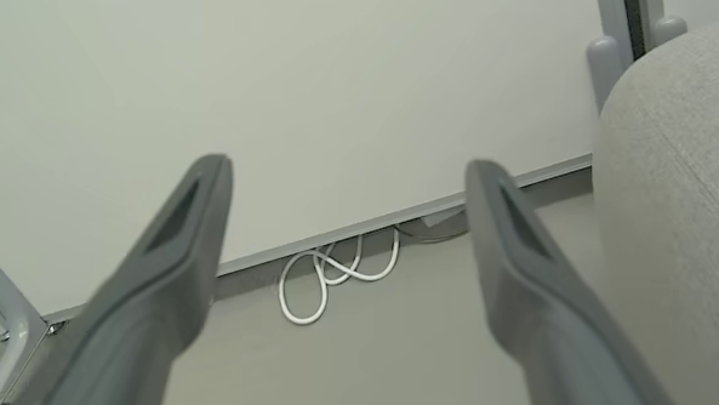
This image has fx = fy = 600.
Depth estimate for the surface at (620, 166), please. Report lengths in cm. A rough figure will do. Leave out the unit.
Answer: 43
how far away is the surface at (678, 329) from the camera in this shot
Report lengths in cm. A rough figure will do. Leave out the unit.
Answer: 35
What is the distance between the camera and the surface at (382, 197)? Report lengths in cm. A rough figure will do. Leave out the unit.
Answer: 85
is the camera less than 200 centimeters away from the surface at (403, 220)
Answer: Yes
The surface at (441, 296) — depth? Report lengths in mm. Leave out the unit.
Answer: 812
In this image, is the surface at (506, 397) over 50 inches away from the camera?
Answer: No
